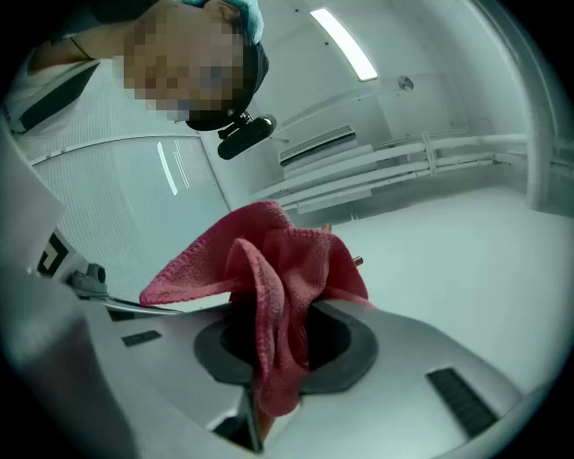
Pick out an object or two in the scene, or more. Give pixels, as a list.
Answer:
- cloth [274,295]

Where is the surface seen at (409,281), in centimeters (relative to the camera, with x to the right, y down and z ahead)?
(52.9, 23.2, 44.9)

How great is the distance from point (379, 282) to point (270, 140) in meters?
2.028

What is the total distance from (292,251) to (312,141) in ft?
4.679

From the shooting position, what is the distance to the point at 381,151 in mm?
954

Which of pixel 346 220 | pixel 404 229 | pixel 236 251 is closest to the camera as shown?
pixel 236 251

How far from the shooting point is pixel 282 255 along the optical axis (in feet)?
0.308

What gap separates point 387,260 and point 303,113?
1.837 meters

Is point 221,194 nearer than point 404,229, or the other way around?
point 404,229

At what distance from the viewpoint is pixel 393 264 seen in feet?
1.888

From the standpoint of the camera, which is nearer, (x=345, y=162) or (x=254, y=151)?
(x=345, y=162)

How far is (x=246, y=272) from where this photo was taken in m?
0.087

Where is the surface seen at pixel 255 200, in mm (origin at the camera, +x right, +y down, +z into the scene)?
(-376, -327, 1528)

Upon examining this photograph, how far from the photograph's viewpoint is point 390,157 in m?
0.942

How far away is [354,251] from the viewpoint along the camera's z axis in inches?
32.01

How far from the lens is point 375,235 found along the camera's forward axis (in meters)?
0.858

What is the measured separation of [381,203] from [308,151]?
0.927 m

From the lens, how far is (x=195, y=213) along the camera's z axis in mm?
996
